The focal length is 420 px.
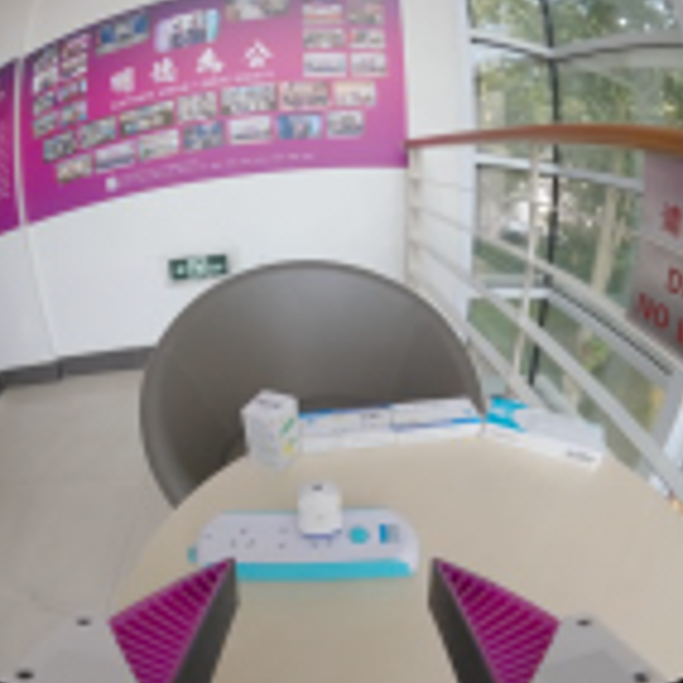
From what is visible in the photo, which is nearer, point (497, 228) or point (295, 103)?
point (295, 103)

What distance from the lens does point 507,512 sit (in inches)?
14.84

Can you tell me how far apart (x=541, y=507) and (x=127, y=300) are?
2431mm

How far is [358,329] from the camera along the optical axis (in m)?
1.12

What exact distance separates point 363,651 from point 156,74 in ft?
8.02

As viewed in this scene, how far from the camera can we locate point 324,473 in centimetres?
44.3

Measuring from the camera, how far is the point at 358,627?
27.0 cm

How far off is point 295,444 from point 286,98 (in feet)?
6.55

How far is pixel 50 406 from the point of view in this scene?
2048 mm

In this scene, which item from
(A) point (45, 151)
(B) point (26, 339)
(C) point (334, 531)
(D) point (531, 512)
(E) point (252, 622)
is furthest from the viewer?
(B) point (26, 339)

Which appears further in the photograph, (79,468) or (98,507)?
(79,468)

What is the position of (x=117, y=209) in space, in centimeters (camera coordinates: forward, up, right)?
(203.3, 78.6, -122.7)

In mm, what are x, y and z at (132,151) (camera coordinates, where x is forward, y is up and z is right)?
(1901, 1075, -1105)

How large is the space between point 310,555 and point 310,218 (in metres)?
2.06

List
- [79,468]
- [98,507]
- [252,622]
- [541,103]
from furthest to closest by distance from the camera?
[541,103]
[79,468]
[98,507]
[252,622]

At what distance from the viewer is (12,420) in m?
1.92

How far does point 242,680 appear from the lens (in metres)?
0.22

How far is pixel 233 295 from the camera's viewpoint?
3.513 ft

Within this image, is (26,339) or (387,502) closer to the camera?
(387,502)

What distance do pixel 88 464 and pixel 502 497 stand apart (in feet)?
5.91

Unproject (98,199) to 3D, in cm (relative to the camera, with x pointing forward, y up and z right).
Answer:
(198.6, 85.5, -134.2)

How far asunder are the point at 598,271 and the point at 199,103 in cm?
228.0

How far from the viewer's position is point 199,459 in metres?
0.89
